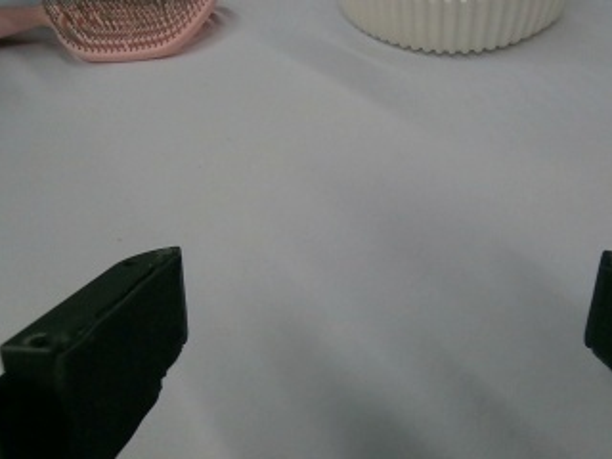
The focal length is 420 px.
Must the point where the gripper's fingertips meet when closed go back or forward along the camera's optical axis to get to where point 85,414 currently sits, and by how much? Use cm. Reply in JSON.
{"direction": "back", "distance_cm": 5.1}

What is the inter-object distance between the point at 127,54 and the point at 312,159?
0.177 metres

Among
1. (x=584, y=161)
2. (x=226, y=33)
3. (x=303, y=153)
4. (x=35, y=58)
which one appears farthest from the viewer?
(x=35, y=58)

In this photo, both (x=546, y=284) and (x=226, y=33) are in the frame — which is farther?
(x=226, y=33)

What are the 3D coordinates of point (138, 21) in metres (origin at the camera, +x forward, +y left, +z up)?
(0.301, 0.116, 0.145)

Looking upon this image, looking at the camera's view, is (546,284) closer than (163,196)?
Yes

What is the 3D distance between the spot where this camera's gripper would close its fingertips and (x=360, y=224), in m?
0.062

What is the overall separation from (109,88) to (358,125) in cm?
17.5

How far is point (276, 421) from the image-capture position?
0.133m

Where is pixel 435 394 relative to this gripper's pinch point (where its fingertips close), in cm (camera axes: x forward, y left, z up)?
(1.5, -2.1, -4.5)

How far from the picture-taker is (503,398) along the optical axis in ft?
0.396

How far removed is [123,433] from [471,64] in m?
0.230

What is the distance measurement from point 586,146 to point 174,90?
228mm

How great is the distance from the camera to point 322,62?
0.250 m

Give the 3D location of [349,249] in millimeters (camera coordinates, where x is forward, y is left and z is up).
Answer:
(166, -18, -8)

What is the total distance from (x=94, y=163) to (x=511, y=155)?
21.4cm

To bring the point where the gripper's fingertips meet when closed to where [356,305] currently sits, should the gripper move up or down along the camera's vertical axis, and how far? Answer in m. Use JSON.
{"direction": "down", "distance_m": 0.021}

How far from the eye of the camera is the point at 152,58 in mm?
294

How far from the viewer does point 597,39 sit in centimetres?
21.1

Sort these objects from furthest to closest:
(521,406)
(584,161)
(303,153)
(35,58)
1. (35,58)
2. (303,153)
3. (584,161)
4. (521,406)

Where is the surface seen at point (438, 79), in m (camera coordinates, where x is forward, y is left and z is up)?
(0.218, -0.072, 0.081)

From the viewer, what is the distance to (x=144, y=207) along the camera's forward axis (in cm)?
20.7

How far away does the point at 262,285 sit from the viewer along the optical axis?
0.165m

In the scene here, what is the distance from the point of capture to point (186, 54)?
11.37 inches

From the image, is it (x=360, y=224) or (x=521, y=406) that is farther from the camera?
(x=360, y=224)

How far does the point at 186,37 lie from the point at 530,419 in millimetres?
290

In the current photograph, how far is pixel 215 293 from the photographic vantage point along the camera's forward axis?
0.549 feet
